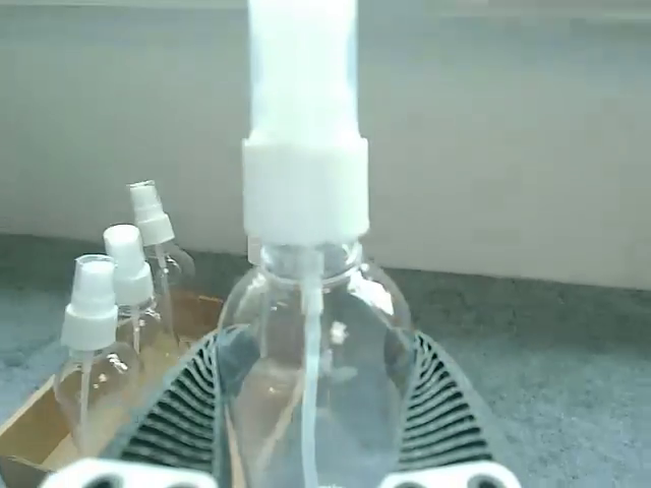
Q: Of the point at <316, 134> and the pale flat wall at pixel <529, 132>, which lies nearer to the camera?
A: point at <316, 134>
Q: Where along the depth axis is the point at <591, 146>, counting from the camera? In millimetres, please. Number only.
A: 386
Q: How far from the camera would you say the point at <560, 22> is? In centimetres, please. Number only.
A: 34
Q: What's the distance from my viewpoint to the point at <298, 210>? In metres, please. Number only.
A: 0.09
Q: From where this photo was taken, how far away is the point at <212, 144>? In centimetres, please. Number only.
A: 44
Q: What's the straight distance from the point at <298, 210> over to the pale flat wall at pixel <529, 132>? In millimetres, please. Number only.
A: 358
